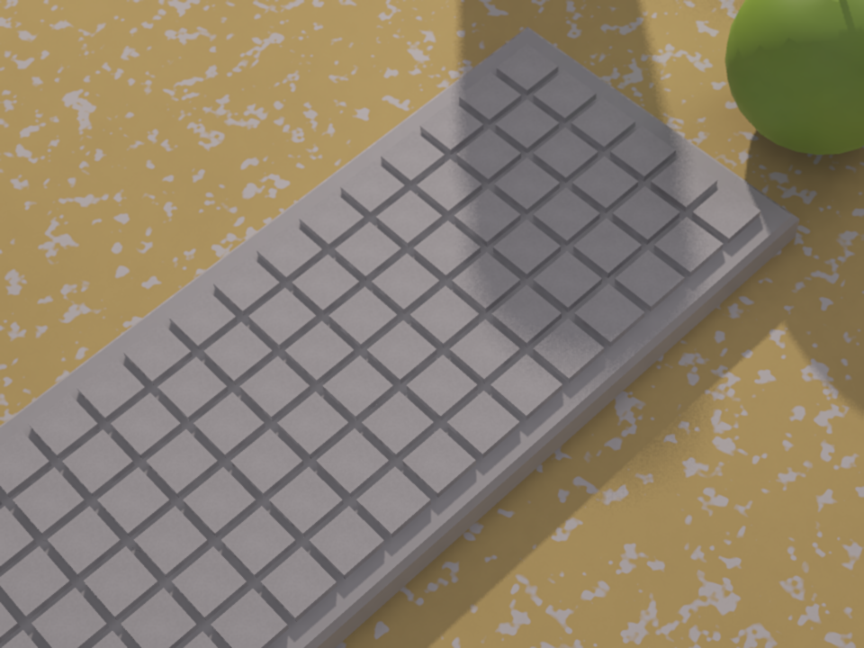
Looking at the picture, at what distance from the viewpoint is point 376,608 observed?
0.45 meters

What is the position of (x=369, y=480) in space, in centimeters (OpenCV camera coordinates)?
(-1.9, 4.8, 46.4)

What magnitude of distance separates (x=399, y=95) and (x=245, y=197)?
0.235 feet

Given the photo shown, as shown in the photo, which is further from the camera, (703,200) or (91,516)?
(703,200)

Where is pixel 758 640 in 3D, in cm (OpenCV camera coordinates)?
(9.6, 9.3, 44.2)

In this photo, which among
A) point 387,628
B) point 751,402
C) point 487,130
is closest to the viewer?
point 387,628

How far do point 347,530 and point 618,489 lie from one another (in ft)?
0.28

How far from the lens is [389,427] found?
471 mm

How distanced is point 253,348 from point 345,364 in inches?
1.20

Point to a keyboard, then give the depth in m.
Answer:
[369, 369], 0.483 m

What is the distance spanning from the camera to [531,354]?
1.592 ft

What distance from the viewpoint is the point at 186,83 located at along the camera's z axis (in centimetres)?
58.0

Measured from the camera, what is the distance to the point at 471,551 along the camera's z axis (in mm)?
465

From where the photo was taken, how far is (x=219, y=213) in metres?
0.54

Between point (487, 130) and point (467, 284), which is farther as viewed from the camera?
point (487, 130)

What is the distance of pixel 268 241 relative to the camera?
514mm

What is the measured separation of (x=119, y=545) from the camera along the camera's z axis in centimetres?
45.9

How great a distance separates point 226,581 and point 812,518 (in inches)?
7.06
